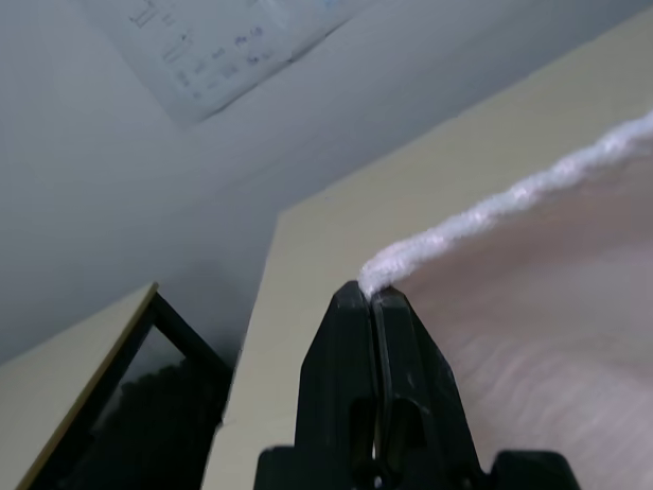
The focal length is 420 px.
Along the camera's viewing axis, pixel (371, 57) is 1.25m out.
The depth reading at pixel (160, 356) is 1.88m.
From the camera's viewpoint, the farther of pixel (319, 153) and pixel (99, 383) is pixel (319, 153).
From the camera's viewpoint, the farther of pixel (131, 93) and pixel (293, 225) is pixel (131, 93).
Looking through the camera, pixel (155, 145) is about 1.43m away.
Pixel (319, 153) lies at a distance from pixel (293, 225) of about 0.53m.
